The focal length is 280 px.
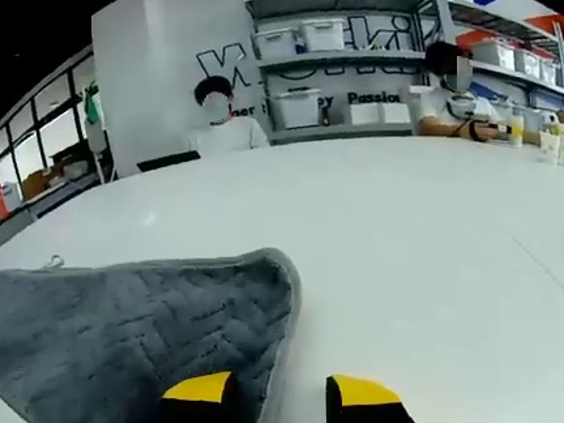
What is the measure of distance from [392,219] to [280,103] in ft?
5.784

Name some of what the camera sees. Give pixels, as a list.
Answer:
- towel [123, 341]

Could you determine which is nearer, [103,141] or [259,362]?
[259,362]

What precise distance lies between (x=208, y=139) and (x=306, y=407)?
1.541 m

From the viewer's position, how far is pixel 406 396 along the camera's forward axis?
9.3 centimetres

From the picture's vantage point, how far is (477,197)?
0.271m

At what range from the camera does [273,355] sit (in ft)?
0.379

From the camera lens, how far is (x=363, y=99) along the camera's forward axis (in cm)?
219.1

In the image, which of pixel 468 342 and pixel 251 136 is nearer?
pixel 468 342

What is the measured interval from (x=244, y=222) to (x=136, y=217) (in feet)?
0.738

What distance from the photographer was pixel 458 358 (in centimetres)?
10.2

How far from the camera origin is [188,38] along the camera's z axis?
210.5cm

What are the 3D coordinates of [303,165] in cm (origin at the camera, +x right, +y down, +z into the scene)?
(4.0, -8.8, 51.2)

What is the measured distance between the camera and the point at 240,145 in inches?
59.10

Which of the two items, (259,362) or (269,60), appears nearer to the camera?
(259,362)

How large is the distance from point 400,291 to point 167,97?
2667mm

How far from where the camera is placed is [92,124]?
78.12 inches

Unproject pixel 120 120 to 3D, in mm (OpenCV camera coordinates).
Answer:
(-1588, -953, 2301)
